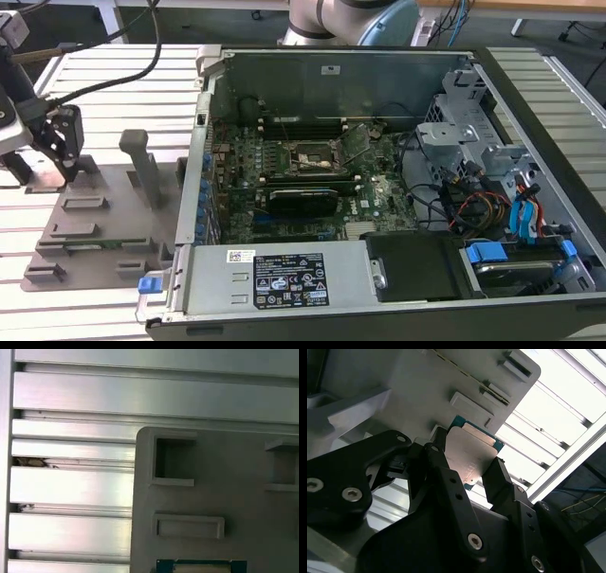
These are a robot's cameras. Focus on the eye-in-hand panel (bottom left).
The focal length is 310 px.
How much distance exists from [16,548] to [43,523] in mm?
32

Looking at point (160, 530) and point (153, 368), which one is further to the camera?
point (153, 368)

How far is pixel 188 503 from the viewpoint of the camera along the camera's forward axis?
0.249m

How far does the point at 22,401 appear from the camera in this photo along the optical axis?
272mm

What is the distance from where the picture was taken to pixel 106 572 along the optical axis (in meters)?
0.258

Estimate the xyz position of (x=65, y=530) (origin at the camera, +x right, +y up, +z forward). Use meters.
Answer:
(-0.070, -0.059, 0.263)

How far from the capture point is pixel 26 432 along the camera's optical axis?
0.889ft

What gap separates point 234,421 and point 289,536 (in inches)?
4.25

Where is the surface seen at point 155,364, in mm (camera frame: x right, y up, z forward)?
(6, 81, 265)

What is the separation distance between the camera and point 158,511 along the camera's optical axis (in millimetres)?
251

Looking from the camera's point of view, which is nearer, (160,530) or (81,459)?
(160,530)

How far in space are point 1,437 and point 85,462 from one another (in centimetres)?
7.4

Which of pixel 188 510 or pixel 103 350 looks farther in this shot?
pixel 103 350

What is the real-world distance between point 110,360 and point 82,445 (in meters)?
0.075

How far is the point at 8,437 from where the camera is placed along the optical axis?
27.1cm

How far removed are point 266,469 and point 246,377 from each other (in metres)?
0.080

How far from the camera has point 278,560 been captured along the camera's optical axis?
240 mm

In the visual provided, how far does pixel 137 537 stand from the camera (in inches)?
9.86

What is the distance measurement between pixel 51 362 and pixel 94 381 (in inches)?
1.56

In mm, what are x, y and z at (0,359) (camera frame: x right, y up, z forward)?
(-123, 83, 275)

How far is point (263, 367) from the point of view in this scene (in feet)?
0.844
